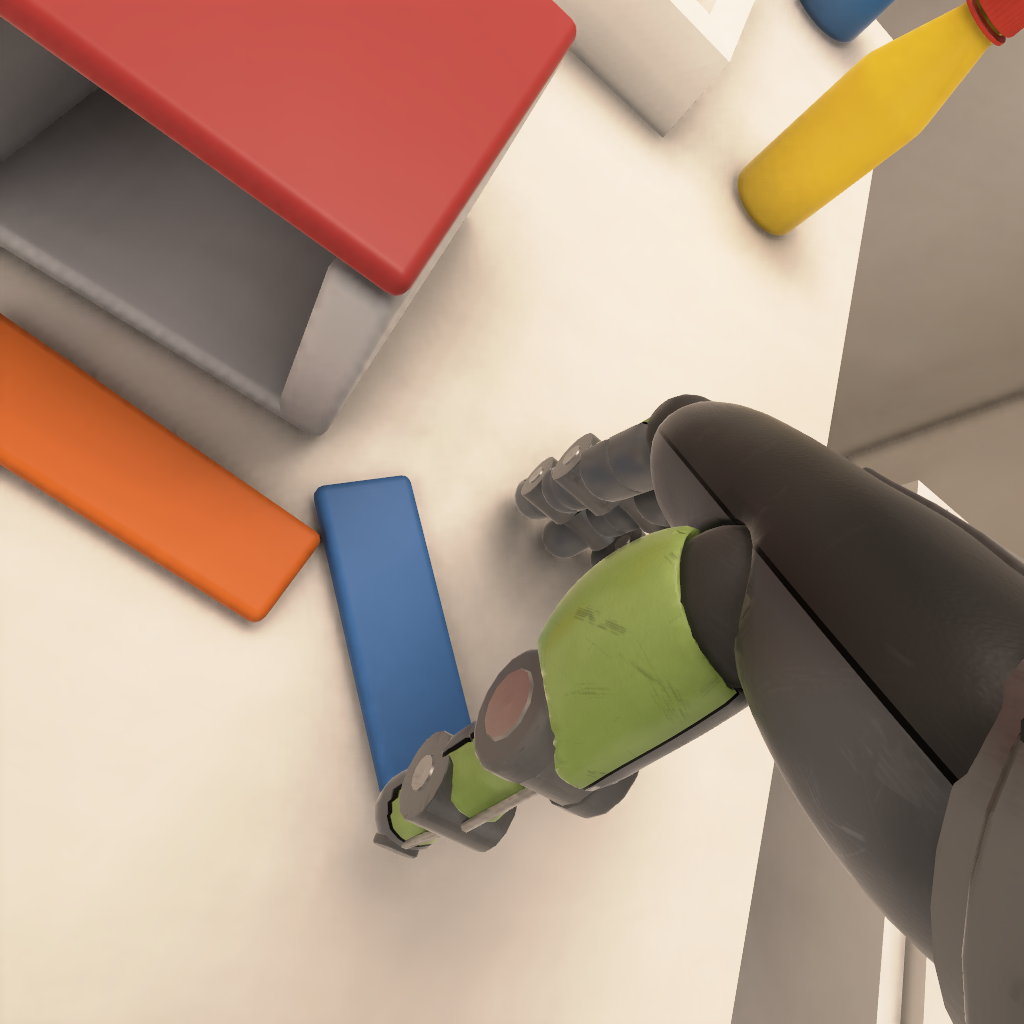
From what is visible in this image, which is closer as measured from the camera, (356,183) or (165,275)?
(356,183)

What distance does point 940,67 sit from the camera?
0.853 ft

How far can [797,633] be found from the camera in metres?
0.07

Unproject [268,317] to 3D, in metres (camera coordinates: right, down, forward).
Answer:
(-0.073, -0.058, 0.184)

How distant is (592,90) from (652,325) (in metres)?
0.13

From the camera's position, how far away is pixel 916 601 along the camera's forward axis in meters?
0.06

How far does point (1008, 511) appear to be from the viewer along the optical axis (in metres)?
1.18

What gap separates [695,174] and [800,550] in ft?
1.03

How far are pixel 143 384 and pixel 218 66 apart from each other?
8.9 centimetres

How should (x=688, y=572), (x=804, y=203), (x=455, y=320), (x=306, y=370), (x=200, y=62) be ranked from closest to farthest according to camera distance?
(x=688, y=572) < (x=200, y=62) < (x=306, y=370) < (x=455, y=320) < (x=804, y=203)

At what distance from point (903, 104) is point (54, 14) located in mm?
317

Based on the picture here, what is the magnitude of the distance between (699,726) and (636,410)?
0.18m

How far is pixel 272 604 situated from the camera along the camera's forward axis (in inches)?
6.49

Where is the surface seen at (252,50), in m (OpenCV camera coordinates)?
(-0.048, -0.086, 0.115)

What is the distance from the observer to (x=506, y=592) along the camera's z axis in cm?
20.7

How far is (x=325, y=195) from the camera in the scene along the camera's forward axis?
11.4 cm

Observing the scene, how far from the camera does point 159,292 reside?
171 mm

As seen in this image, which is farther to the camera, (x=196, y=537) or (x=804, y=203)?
(x=804, y=203)

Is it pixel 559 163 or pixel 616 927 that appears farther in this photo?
pixel 559 163

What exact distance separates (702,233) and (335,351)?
24.3 centimetres

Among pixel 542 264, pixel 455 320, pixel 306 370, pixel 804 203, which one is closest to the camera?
pixel 306 370

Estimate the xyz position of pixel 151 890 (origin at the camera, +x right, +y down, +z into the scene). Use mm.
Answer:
(-84, 88, 143)

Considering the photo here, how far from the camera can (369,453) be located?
19.6cm
